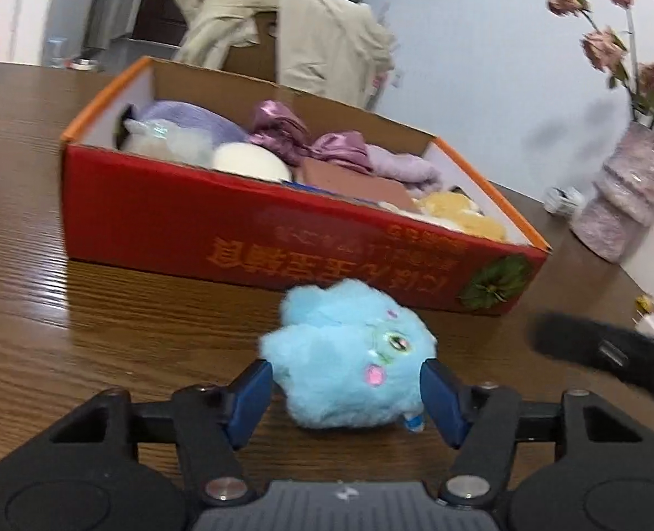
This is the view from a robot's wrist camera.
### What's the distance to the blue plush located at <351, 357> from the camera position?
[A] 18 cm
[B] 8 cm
A

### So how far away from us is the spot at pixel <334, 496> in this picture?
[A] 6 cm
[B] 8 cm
A

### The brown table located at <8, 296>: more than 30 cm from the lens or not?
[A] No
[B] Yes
A

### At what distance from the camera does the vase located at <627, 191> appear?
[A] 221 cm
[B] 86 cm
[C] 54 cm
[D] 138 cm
C

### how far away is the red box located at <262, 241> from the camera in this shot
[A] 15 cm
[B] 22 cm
B

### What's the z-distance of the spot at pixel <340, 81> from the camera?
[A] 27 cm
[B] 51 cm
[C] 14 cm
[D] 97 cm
D

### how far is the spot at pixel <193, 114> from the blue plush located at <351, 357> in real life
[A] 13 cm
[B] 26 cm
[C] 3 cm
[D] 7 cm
B

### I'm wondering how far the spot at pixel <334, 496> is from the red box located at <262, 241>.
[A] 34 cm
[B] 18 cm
B

